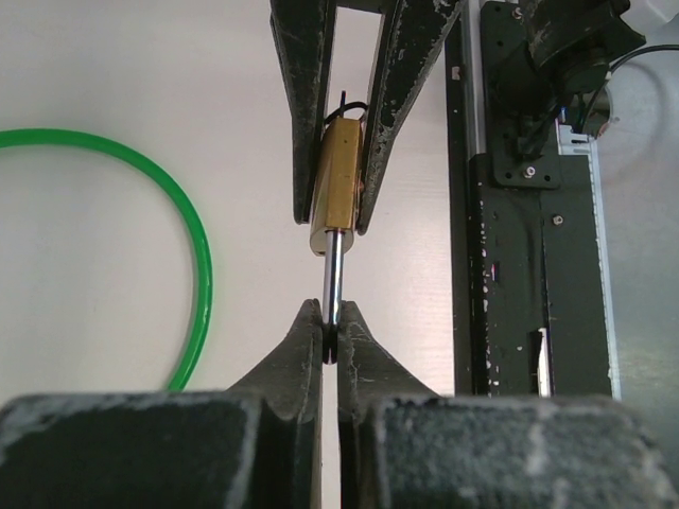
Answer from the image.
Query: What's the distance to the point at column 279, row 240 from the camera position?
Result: I'd say 39.8 centimeters.
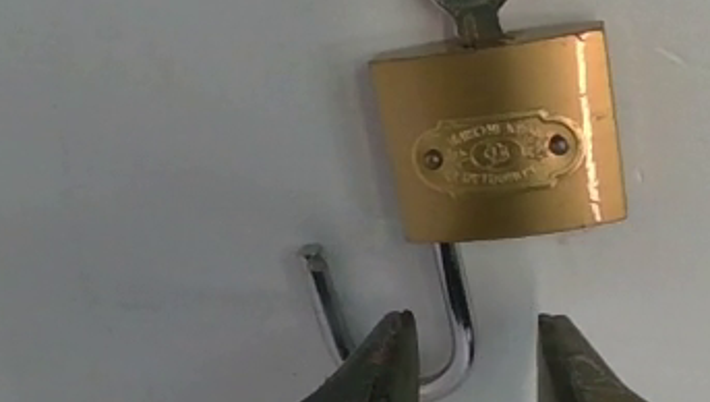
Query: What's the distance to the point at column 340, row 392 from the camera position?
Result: I'd say 10.7 centimeters.
